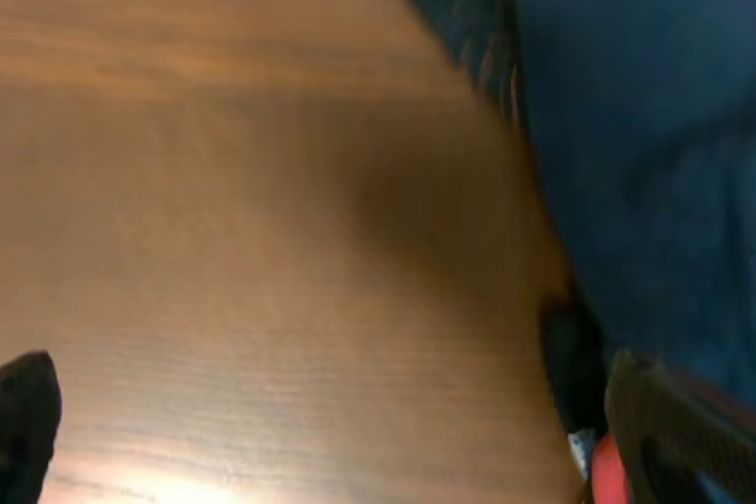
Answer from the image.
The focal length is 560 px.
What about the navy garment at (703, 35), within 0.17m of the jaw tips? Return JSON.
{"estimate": false}
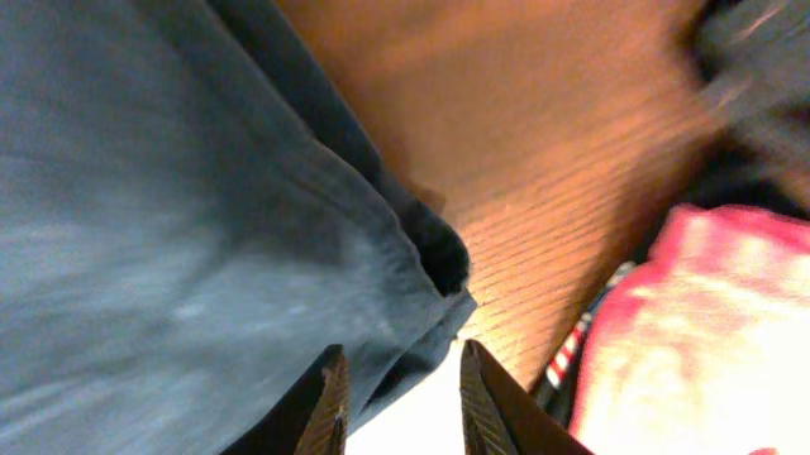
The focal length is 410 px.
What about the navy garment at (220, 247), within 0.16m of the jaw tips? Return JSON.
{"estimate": true}
